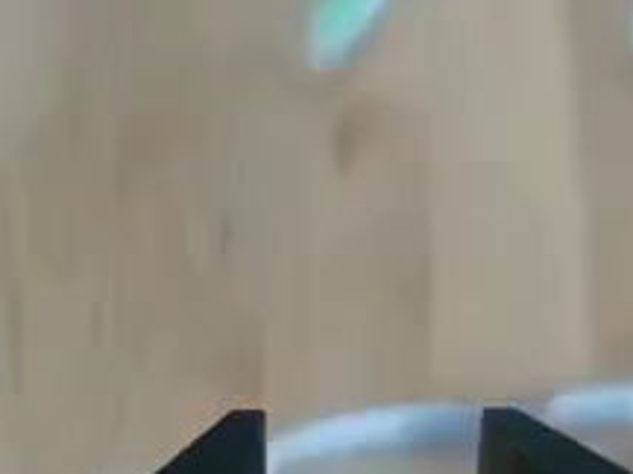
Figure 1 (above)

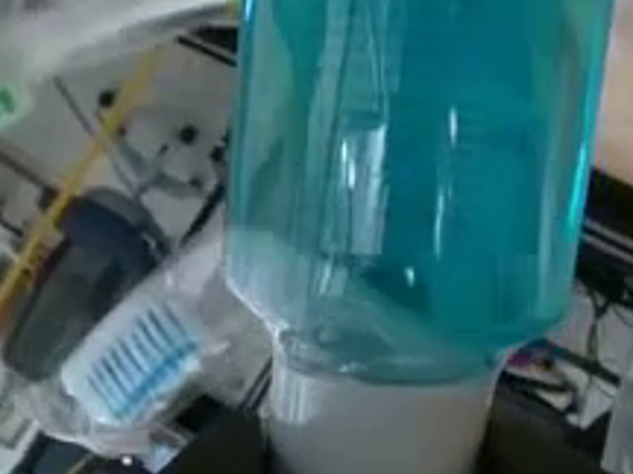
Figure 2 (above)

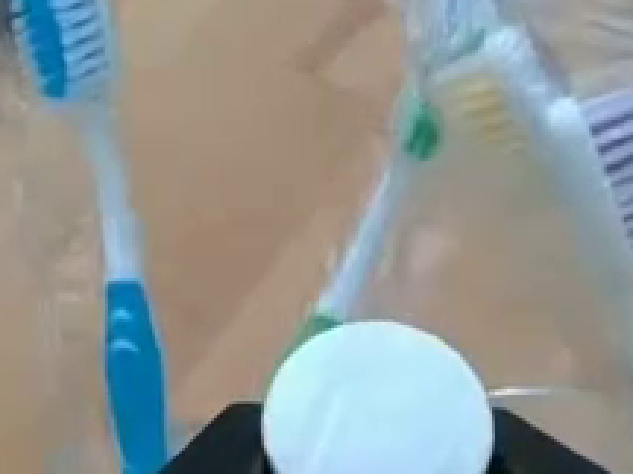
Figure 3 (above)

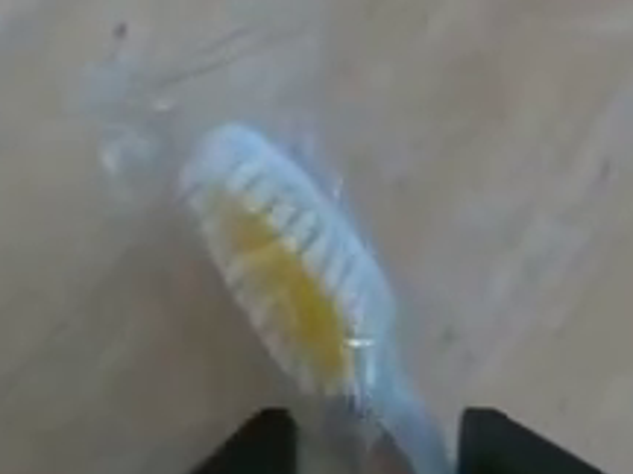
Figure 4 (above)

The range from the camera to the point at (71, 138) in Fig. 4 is 10.0 cm.
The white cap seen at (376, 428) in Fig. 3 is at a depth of 9.2 cm.
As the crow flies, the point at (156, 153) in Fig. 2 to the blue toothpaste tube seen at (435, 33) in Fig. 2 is 373.9 cm.
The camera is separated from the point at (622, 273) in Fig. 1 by 28.0 cm.
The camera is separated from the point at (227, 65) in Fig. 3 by 37.5 cm.
